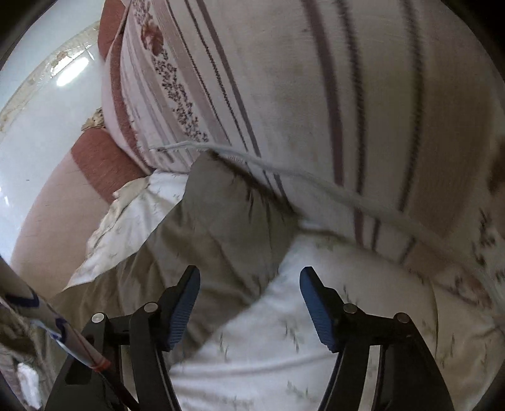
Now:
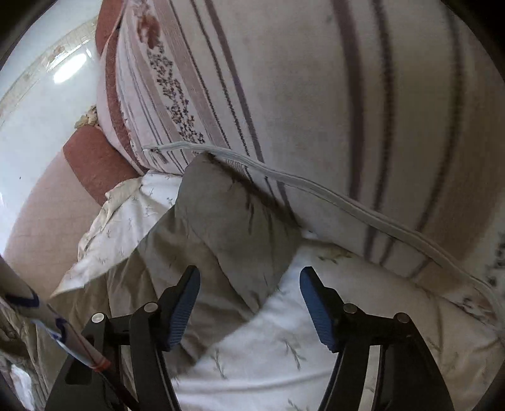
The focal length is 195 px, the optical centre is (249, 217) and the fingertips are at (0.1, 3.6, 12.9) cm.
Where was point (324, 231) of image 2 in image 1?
[318, 219]
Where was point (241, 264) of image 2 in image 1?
[243, 252]
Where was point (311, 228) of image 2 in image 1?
[307, 216]
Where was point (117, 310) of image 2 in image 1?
[127, 300]
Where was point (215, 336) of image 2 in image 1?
[219, 320]
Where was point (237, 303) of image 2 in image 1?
[240, 289]
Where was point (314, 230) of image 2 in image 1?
[309, 218]
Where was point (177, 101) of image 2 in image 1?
[182, 104]
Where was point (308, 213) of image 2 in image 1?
[303, 202]
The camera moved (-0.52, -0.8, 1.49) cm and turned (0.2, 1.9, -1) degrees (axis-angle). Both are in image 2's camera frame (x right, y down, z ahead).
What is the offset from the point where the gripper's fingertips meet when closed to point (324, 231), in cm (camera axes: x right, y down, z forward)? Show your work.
Same point in image 1: (318, 219)
Lens distortion: small
Corrected for the turn = (318, 219) rotated by (-0.2, -1.9, 1) degrees = (311, 221)
Parallax in x = 311 - 324 = -13 px
Pixels from centre = 311 - 249 = 62 px
Depth = (focal length · move right - pixels from centre · move ahead) / parallax = (195 · (-0.52) - 62 · 1.49) / (-13) = (-101.4 - 92.38) / (-13) = -193.78 / (-13) = 14.9 cm
Right of the camera ≈ 6.0 cm
Down from the camera ≈ 1.1 cm
Offset = (right, down, depth) - fingertips = (6.0, 1.1, 14.9) - (0.1, 3.6, 12.9) = (5.9, -2.5, 2.0) cm
If I closed now, would that point be between the fingertips? no
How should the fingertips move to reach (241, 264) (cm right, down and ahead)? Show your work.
Same point in image 1: (243, 252)
Lens distortion: too large to triangulate
Depth by eye ≈ 14.2 cm
Right of the camera = (x - centre x) · depth / focal length = (241 - 249) · 14.2 / 195 = -0.6 cm
Down from the camera = (y - centre y) · depth / focal length = (264 - 217) · 14.2 / 195 = 3.4 cm
Offset = (right, down, depth) - fingertips = (-0.6, 3.4, 14.2) - (0.1, 3.6, 12.9) = (-0.7, -0.2, 1.3) cm
If I closed now, would that point be between the fingertips? maybe
